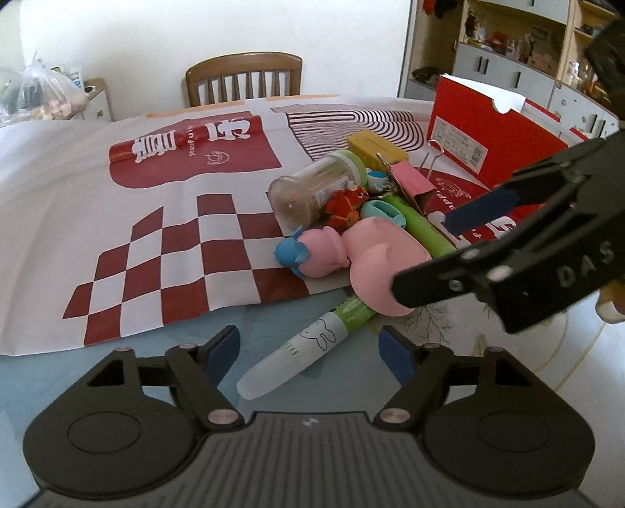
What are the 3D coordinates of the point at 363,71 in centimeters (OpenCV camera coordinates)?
(24.4, -85.1, 111.0)

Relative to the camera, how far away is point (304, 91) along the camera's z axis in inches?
43.56

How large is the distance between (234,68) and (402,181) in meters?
0.989

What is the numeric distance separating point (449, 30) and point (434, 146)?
2958mm

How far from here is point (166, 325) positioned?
0.168m

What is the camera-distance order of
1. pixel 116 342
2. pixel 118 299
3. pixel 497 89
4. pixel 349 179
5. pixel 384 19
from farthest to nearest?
pixel 384 19
pixel 497 89
pixel 349 179
pixel 118 299
pixel 116 342

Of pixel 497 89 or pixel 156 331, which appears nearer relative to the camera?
pixel 156 331

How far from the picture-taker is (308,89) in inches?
43.47

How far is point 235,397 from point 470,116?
15.42 inches

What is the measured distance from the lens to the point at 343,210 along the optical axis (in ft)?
0.730

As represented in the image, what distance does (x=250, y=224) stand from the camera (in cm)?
23.3

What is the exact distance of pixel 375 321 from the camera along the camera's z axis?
18.0 centimetres

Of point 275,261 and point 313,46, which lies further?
point 313,46

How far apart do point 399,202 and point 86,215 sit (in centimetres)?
31.4

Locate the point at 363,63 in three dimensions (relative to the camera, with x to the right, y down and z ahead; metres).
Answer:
(0.243, -0.878, 1.080)

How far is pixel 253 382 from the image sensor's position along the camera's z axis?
13.8 centimetres

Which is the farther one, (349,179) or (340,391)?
(349,179)

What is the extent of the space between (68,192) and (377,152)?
37.4 cm

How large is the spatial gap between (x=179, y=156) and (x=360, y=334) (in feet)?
0.958

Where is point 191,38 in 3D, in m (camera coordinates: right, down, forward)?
(-0.433, -0.816, 0.780)

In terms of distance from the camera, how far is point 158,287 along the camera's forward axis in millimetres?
181

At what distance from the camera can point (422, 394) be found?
0.217ft

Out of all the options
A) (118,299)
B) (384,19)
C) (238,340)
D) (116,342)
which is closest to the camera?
(238,340)
